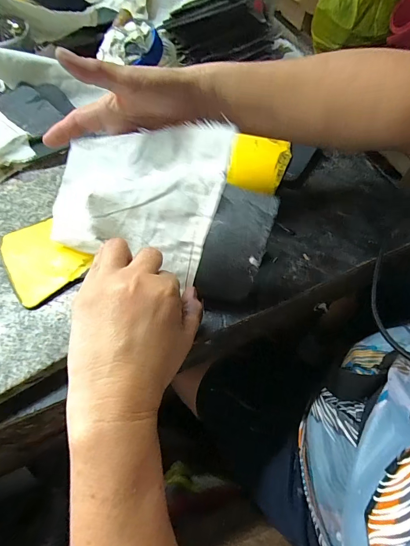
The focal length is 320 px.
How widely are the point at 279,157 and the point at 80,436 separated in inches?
13.95

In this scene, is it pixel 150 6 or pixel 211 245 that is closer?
pixel 211 245

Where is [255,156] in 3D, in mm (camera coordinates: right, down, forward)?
(64, -146, 400)

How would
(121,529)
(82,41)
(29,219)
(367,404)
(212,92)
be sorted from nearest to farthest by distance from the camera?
1. (121,529)
2. (212,92)
3. (367,404)
4. (29,219)
5. (82,41)

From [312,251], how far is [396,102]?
153mm

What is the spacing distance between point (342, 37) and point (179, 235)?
3.126 ft

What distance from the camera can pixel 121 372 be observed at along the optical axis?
0.20m

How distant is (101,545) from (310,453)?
255mm

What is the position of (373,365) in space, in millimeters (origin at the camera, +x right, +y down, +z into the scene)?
(184, 100, 341)

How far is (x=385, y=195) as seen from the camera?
38.0 centimetres

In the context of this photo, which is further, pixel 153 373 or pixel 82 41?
pixel 82 41

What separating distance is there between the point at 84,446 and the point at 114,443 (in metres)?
0.02

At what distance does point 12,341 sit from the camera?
286 mm

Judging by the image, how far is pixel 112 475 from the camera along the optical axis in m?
0.19

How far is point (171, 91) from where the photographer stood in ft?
0.90

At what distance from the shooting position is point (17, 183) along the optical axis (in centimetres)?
38.0

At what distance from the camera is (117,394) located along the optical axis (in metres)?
0.20

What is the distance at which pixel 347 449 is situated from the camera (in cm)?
31.2

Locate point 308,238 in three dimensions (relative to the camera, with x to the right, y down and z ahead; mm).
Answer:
(116, -39, 352)

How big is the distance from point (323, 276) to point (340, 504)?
0.707ft

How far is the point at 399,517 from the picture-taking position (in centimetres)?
18.1

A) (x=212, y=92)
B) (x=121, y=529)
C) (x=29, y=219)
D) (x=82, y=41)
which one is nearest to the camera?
(x=121, y=529)

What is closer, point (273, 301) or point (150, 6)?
point (273, 301)
